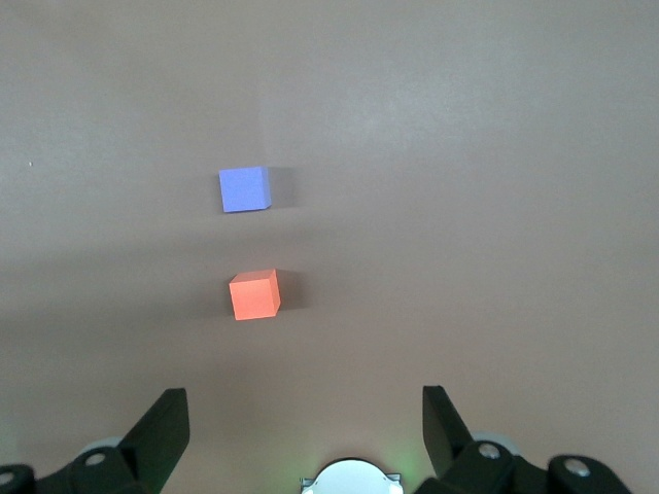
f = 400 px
The real-world distance between the spot at (230, 269) and the spot at (91, 50) is approximately 0.386m.
Between the spot at (391, 132) and the spot at (126, 312), the distance is 0.530m.
Between the spot at (514, 31) and the spot at (25, 467), the lens is nearest to the spot at (25, 467).
From the viewpoint of this photo, the spot at (230, 269) is 0.656m away.
From the spot at (25, 467) to the spot at (514, 31) it is 0.694m.
From the viewpoint, the spot at (371, 462) is farther than the spot at (91, 50) by approximately 0.144m.
The spot at (126, 312) lies at roughly 0.674m from the camera.
